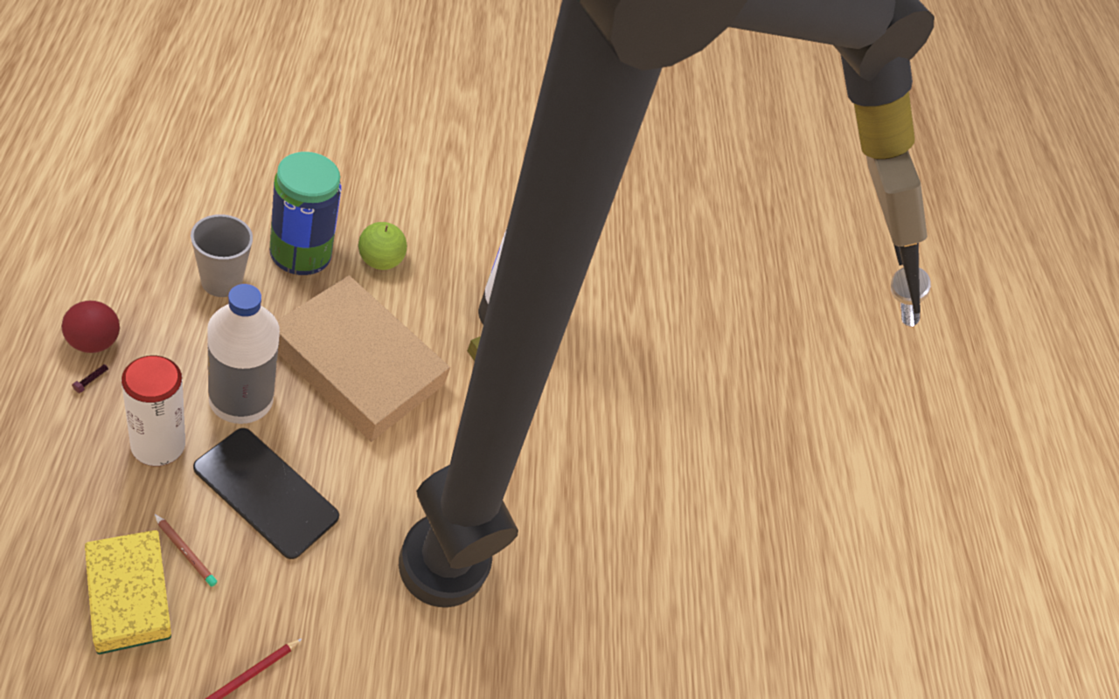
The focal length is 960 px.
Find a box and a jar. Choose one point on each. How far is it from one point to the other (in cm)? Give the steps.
Box: at (359, 356), depth ≈ 109.6 cm
Jar: at (304, 212), depth ≈ 109.1 cm
Difference in the image plane ≈ 17.4 cm
Depth difference = 109.6 - 109.1 = 0.5 cm
Straight-line distance = sqrt(difference in the image plane^2 + depth difference^2) = sqrt(17.4^2 + 0.5^2) = 17.4 cm
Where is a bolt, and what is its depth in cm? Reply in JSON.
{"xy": [905, 297], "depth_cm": 97.1}
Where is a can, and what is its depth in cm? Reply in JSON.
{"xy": [154, 409], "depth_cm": 90.7}
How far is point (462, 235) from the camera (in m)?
1.299
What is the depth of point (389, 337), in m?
1.123
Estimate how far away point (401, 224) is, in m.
1.280
